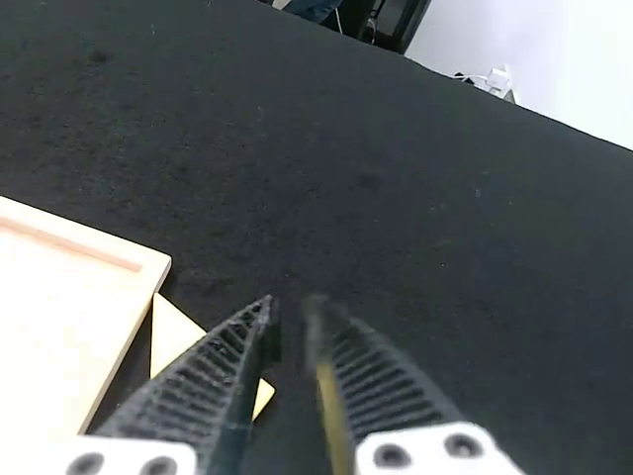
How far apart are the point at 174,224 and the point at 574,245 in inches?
10.34

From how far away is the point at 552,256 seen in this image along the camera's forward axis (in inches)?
11.68

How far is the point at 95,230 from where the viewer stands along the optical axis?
0.215 meters

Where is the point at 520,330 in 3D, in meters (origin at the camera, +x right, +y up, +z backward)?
(0.117, -0.056, -0.253)

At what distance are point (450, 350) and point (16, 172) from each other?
0.239 meters

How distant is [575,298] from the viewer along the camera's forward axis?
279 millimetres

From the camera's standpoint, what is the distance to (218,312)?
210mm

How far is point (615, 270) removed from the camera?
1.005 feet

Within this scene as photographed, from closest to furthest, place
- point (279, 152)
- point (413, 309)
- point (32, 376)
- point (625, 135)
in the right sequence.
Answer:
point (32, 376), point (413, 309), point (279, 152), point (625, 135)

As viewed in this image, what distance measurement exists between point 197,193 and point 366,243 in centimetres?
10.0

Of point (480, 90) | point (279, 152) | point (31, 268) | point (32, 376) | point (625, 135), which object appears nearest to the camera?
point (32, 376)

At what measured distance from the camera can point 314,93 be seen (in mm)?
335

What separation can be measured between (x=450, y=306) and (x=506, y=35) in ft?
4.044

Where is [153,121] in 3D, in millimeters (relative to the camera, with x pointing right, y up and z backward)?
(-97, 67, -277)

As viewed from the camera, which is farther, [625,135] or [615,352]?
[625,135]

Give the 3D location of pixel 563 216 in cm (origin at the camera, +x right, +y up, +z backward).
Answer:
(18.2, 1.0, -32.6)

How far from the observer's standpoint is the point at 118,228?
0.736ft

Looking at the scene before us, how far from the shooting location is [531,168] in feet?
1.151

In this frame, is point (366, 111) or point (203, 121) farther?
point (366, 111)

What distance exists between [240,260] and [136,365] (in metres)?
0.069

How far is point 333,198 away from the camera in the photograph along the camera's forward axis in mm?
273

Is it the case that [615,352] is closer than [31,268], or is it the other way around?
[31,268]

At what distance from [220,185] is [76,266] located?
8.6 cm
